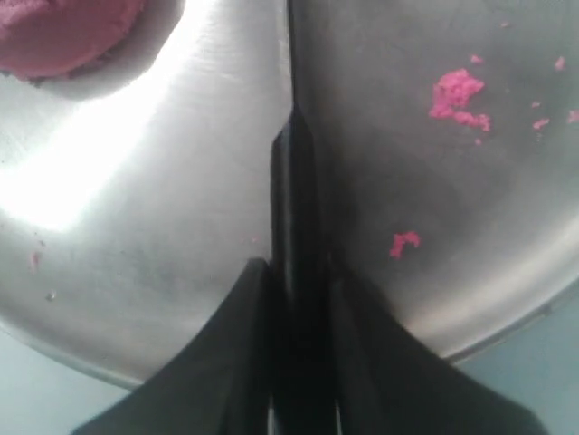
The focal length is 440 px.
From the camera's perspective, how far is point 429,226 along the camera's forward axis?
12.3 centimetres

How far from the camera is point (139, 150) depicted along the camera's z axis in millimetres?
134

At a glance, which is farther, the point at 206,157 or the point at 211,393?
the point at 206,157

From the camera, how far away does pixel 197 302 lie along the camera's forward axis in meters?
0.13

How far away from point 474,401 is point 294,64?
9.5 cm

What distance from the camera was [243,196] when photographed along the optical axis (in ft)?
0.42

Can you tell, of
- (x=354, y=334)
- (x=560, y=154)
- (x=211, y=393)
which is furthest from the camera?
(x=560, y=154)

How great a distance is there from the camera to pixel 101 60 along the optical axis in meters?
0.14

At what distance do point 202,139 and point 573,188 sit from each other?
0.333 feet

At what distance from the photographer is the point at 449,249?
0.402ft

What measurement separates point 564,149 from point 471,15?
0.141 ft

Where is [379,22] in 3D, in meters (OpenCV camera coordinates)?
(0.025, -0.049, 0.125)

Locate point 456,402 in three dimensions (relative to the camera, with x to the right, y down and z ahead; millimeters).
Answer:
(24, 29, 63)

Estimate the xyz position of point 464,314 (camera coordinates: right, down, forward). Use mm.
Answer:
(48, 31, 122)

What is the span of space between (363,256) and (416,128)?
0.04m

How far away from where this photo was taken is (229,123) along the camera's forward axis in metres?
0.13

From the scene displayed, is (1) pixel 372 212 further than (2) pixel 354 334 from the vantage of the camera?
Yes

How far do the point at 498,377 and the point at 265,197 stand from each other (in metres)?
0.08

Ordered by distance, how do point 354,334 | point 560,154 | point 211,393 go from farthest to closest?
point 560,154 > point 354,334 > point 211,393

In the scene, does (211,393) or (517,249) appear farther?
(517,249)

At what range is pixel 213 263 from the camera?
0.13 meters

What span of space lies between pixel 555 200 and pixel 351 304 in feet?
0.21

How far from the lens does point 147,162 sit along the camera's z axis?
0.439 ft
